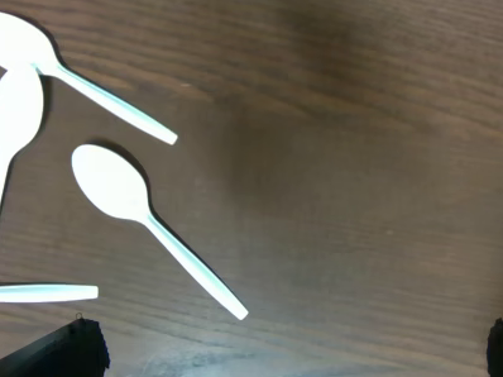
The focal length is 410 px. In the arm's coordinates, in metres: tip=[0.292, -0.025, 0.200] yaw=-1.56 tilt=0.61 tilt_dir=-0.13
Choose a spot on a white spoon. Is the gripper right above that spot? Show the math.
White spoon: at (109, 179)
Going straight down, the gripper lands at: (261, 285)
Offset right in the image ≈ -0.112 m
Offset up in the image ≈ 0.075 m
Image right, in the arm's axes = (cos(yaw), sin(yaw)) = (cos(-1.56), sin(-1.56)) = (0.011, -1.000)
Image up, in the arm's axes = (-sin(yaw), cos(yaw)) = (1.000, 0.011)
Move = offset right × image right + offset up × image up = -0.112 × (0.011, -1.000) + 0.075 × (1.000, 0.011) = (0.074, 0.113) m
Goal = tip + move = (0.292, -0.025) + (0.074, 0.113) = (0.366, 0.088) m
Length of the move = √(0.074² + 0.113²) = 0.135 m
Lined up (within 0.02 m)? 0.135 ≥ 0.02, so no
